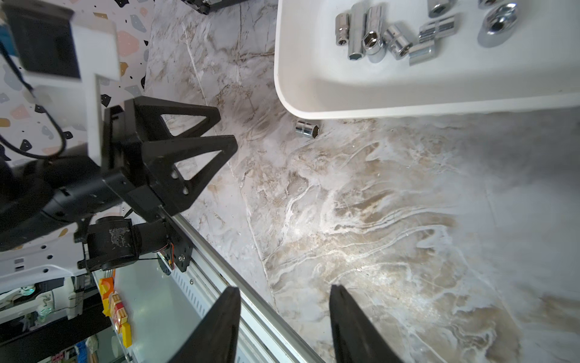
**Question:** Need the left-right offset of the chrome socket at <442, 28> wrt the fingertips.
A: right: 13.3cm
B: left: 13.3cm
**Answer:** A: right: 13.3cm

**Question:** How far in the gripper's pointing direction does the chrome socket at <442, 28> lie beyond the fingertips?
A: 9.0cm
B: 15.0cm
C: 25.0cm
D: 41.8cm
**Answer:** B: 15.0cm

**Question:** Find the gripper-frame vertical offset from the pointing axis to the chrome socket at <442, 28>.
A: up: 11.9cm
B: down: 11.9cm
**Answer:** A: up: 11.9cm

